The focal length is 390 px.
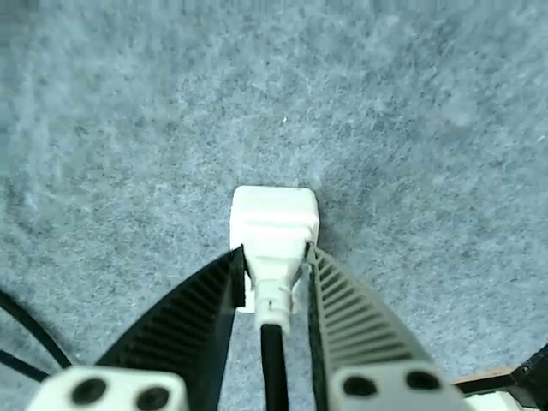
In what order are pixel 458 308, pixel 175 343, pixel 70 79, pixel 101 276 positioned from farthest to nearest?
pixel 458 308 > pixel 101 276 > pixel 70 79 > pixel 175 343

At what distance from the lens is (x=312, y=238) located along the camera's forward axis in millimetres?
133

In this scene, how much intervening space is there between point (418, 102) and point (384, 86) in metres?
0.01

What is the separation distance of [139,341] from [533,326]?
0.663 ft

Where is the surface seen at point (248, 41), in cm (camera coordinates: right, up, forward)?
(-0.7, 4.6, 10.9)

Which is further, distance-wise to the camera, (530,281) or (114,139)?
(530,281)

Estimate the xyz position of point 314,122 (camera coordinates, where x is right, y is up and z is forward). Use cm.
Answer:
(1.3, 2.7, 12.5)

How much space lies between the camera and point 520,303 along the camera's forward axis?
18.8 cm

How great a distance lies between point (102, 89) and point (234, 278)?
2.70 inches

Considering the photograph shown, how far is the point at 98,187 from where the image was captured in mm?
134

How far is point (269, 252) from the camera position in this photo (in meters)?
0.13

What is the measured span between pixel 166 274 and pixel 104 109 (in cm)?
7.2

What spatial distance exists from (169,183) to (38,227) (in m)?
0.05

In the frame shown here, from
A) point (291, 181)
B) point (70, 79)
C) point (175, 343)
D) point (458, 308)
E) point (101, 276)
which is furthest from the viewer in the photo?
point (458, 308)

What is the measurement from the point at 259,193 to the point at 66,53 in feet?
0.23

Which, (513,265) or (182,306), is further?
(513,265)

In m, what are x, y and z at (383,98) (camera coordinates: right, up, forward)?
(0.034, 0.034, 0.122)

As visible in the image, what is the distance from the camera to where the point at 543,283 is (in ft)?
0.59

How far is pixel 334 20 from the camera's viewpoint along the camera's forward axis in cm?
10.7

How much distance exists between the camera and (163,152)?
128mm

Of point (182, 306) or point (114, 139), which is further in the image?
point (114, 139)

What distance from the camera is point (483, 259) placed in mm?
170

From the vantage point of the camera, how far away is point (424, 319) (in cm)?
19.1
